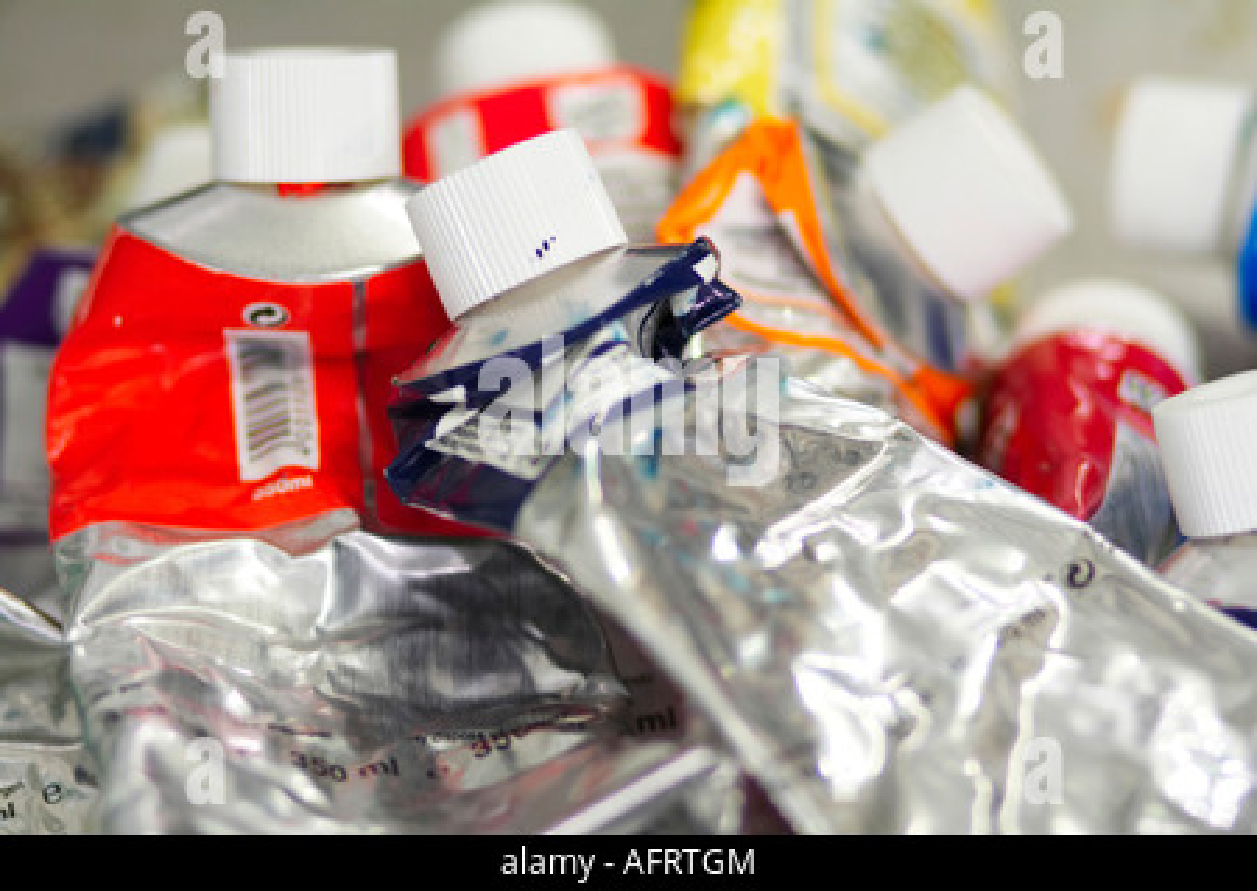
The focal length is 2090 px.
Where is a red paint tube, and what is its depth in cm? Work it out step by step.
Pixel: (255, 322)
Opposite edges: (166, 523), (367, 54)
Size in the image = sqrt((367 - 166)^2 + (523 - 54)^2) = 510 px
Actual size ≈ 8.0 cm
Depth = focal length * actual size / size in the image = 2090 * 8.0 / 510 = 32.8 cm
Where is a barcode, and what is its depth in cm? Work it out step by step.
Pixel: (272, 403)
Opposite edges: (266, 333), (277, 467)
Size in the image = sqrt((277 - 266)^2 + (467 - 333)^2) = 134 px
Actual size ≈ 2.1 cm
Depth = focal length * actual size / size in the image = 2090 * 2.1 / 134 = 32.8 cm
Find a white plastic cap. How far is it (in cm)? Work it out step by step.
Pixel: (512, 219)
Opposite edges: (425, 258), (599, 180)
Size in the image = sqrt((599 - 425)^2 + (258 - 180)^2) = 191 px
Actual size ≈ 2.8 cm
Depth = focal length * actual size / size in the image = 2090 * 2.8 / 191 = 30.6 cm
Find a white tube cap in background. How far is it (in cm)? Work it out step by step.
Pixel: (967, 194)
Opposite edges: (912, 118), (1026, 266)
Size in the image = sqrt((1026 - 912)^2 + (266 - 118)^2) = 187 px
Actual size ≈ 3.3 cm
Depth = focal length * actual size / size in the image = 2090 * 3.3 / 187 = 36.9 cm
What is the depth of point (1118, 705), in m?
0.29
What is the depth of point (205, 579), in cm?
31.1
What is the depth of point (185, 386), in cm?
32.9
